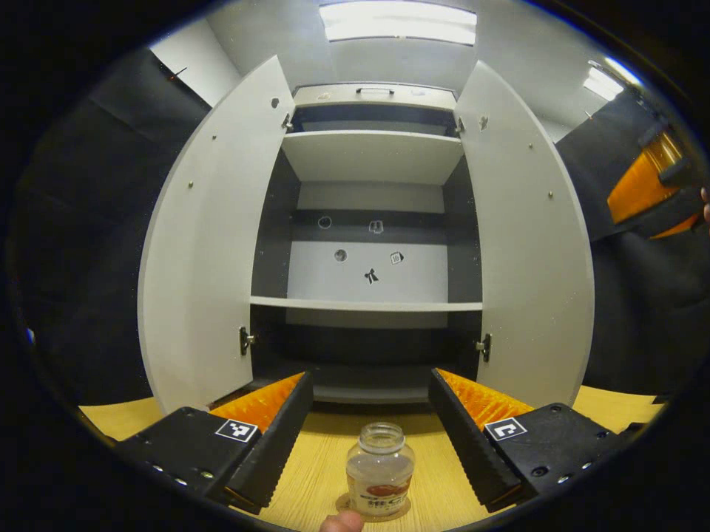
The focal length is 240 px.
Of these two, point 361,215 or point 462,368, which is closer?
point 462,368

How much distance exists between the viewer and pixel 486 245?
0.396 metres

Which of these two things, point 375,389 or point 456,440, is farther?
point 375,389

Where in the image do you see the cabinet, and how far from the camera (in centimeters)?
(372,222), 69.2 centimeters

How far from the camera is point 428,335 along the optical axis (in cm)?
60.7

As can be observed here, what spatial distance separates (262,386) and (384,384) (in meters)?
0.256

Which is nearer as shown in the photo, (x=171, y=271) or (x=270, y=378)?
(x=171, y=271)

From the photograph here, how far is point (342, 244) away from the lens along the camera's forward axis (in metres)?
0.687

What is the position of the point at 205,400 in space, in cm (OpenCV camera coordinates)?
(-21.6, 21.2, 23.4)

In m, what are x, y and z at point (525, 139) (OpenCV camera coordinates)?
(0.241, -0.212, 0.227)

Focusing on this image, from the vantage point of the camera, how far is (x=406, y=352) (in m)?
0.606

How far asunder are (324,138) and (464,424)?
63.3 cm

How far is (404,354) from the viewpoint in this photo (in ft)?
1.988

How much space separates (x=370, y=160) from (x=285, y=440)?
680 millimetres

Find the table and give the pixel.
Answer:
[319,473]

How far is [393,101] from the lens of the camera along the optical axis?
505 millimetres

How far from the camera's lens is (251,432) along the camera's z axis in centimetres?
6.3

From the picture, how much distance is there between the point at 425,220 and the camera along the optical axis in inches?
26.93

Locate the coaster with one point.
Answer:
[345,505]

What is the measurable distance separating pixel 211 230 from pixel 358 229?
1.509 ft
